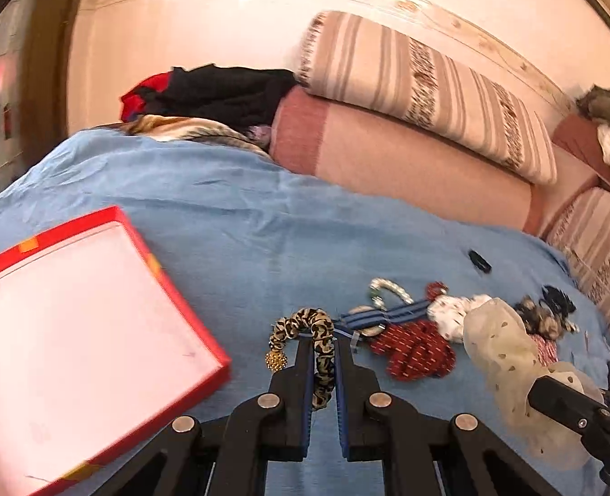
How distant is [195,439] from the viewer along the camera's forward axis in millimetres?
59

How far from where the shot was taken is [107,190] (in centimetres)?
35.9

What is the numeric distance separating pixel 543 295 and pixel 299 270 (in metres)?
0.518

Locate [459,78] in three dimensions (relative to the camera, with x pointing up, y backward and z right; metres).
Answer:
(0.448, -0.531, 0.380)

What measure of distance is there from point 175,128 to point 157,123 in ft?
0.192

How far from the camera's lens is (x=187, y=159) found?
1.552 ft

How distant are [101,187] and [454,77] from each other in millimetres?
788

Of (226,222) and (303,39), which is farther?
(303,39)

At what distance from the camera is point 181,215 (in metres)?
0.350

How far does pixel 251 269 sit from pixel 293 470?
206mm

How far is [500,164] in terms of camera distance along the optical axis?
0.554 meters

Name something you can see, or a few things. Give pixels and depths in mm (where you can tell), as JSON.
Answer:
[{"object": "striped band", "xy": [385, 317]}, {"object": "red scrunchie", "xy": [417, 351], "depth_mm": 224}, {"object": "red box", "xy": [101, 333], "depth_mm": 181}, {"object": "blue bedspread", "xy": [246, 243], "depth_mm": 334}, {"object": "leopard scrunchie", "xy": [317, 332], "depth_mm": 118}]

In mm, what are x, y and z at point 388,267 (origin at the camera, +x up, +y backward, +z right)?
(-26, -363, 113)

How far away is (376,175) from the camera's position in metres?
0.585

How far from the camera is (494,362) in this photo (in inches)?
4.28

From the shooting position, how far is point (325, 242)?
375 millimetres

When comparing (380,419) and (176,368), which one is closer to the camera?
(380,419)

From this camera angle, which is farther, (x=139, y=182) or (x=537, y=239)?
(x=537, y=239)
